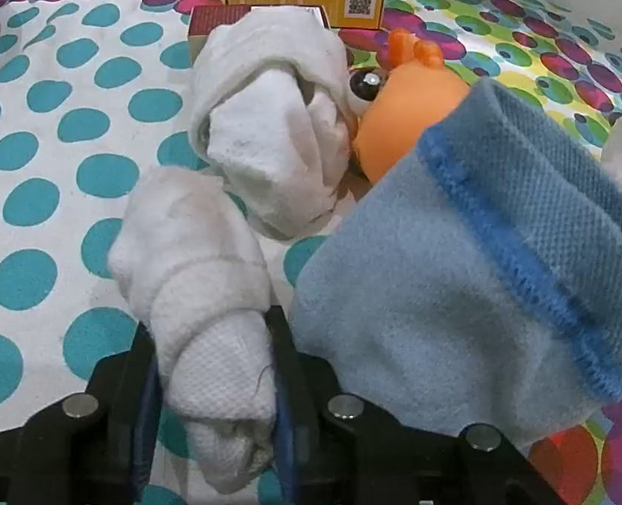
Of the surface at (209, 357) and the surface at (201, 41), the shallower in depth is the surface at (209, 357).
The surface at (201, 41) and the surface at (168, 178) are 9.8cm apart.
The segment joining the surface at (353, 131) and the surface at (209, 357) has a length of 8.9cm.
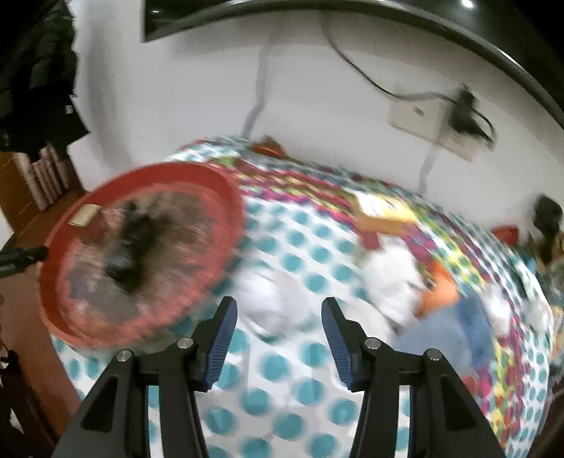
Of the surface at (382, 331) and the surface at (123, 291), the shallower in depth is the surface at (382, 331).
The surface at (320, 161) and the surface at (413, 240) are 24.3cm apart.
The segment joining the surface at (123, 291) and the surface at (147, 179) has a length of 23.3cm.
